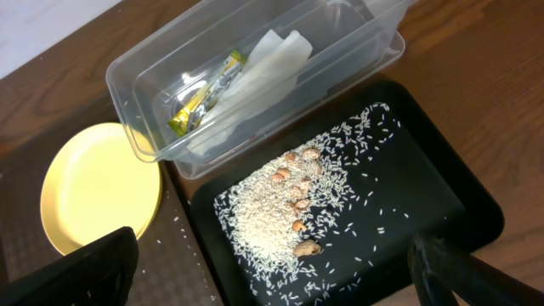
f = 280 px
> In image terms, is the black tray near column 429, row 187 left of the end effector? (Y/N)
N
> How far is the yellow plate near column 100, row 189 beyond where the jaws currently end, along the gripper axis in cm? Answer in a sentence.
The forward offset of the yellow plate from the gripper's fingertips along the tool axis is 25.4 cm.
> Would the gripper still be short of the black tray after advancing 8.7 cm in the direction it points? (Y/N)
Y
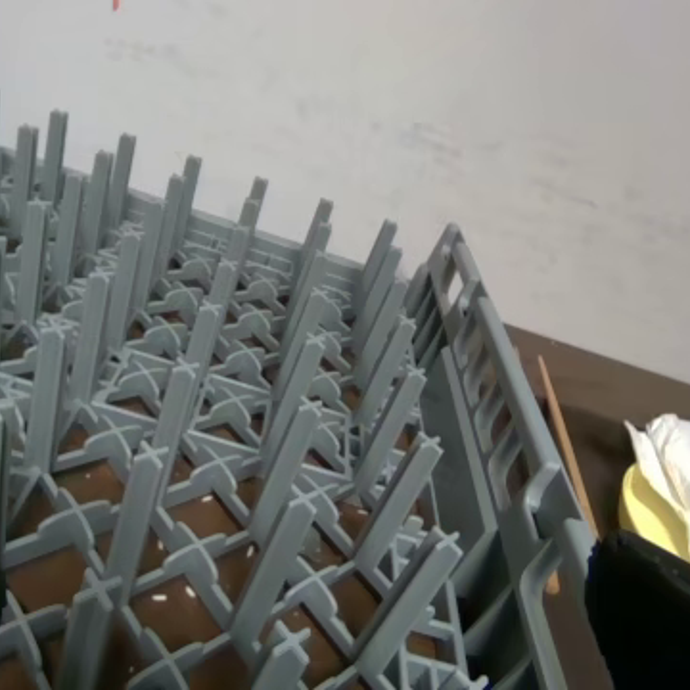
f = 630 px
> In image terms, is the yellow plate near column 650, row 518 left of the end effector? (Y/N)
N
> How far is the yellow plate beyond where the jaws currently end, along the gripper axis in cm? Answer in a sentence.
The forward offset of the yellow plate from the gripper's fingertips along the tool axis is 24.3 cm.
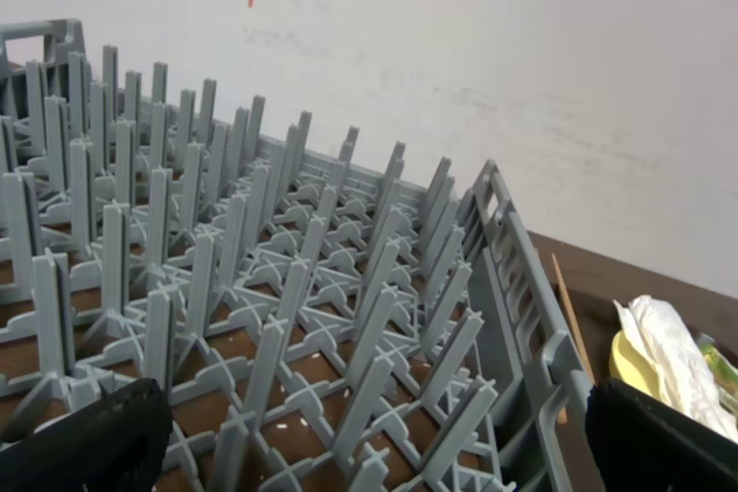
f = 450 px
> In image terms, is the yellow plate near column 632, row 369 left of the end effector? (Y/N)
N
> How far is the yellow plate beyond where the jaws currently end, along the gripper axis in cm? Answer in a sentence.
The forward offset of the yellow plate from the gripper's fingertips along the tool axis is 24.3 cm.
